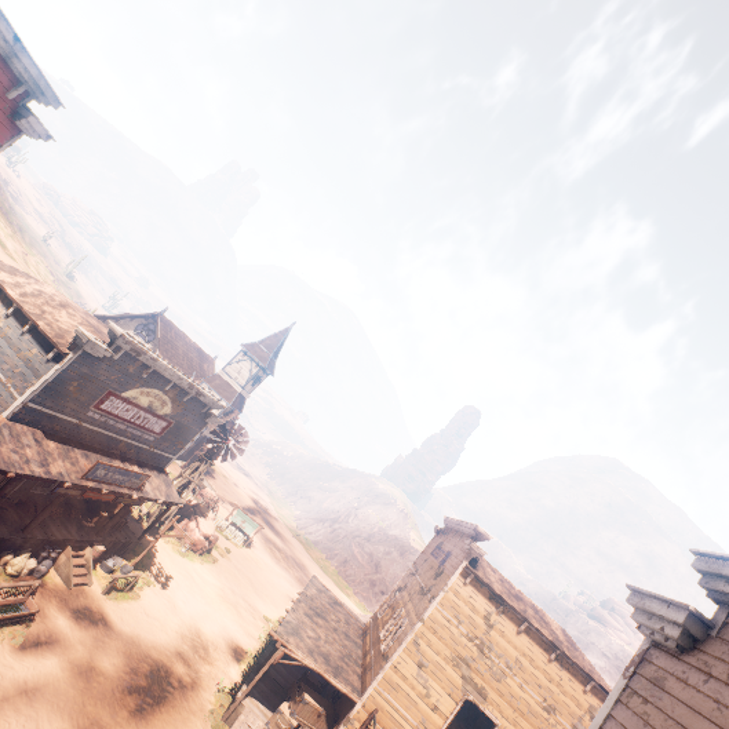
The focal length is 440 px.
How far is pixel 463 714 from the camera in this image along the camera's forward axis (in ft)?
81.4

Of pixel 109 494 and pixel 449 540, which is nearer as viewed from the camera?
pixel 109 494

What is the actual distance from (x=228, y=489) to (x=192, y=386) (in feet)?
117

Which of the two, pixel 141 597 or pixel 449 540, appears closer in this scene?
pixel 141 597

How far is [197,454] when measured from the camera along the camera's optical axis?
47.4 meters

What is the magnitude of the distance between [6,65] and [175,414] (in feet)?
49.0

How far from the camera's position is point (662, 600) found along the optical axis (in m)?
5.75

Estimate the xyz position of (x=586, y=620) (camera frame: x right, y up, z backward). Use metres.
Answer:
(38.20, -44.23, -73.87)

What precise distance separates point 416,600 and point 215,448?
15.9 metres

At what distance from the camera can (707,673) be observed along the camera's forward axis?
4.89 m

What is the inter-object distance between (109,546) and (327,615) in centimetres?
1233

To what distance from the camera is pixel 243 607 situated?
1117 inches

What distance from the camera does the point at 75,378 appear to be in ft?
54.5

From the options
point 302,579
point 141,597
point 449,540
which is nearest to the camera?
point 141,597

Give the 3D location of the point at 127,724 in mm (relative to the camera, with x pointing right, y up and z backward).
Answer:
(-7697, -11721, -14232)

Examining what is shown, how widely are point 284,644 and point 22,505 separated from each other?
12104 mm

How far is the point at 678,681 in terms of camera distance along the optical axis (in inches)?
202

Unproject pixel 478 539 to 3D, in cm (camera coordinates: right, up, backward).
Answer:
(535, -820, -2025)

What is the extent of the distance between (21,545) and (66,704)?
6355 mm

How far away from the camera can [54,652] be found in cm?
1453

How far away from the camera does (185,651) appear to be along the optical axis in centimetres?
1984

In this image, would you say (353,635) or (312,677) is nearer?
(312,677)

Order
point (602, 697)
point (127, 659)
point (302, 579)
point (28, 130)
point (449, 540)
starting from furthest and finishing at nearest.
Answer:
1. point (302, 579)
2. point (449, 540)
3. point (602, 697)
4. point (127, 659)
5. point (28, 130)
